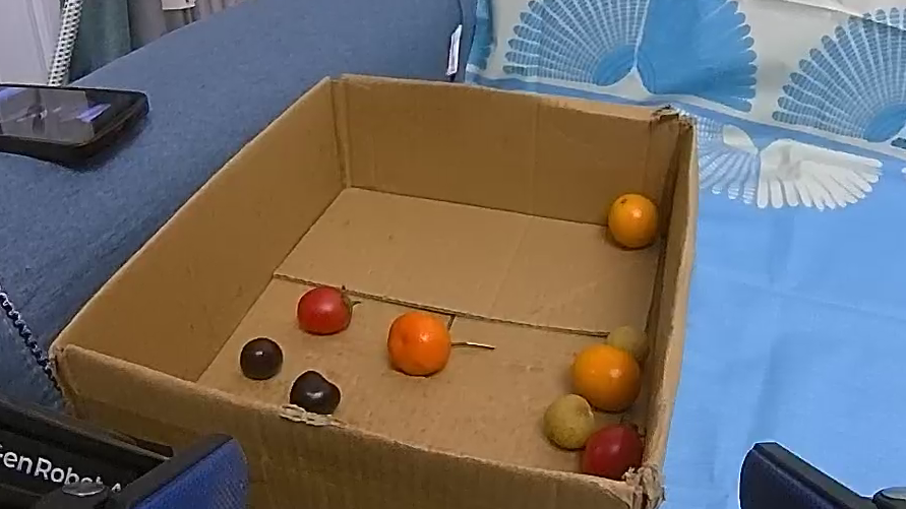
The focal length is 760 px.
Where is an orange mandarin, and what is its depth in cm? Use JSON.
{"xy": [418, 344], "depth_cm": 43.7}
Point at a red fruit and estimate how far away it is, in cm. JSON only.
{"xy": [324, 309], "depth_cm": 46.9}
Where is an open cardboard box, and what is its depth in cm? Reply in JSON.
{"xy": [399, 499], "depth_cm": 29.0}
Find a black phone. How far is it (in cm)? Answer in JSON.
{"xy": [44, 122], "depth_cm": 41.4}
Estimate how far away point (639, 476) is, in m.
0.262
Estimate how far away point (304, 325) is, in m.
0.473
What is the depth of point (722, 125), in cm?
75.0
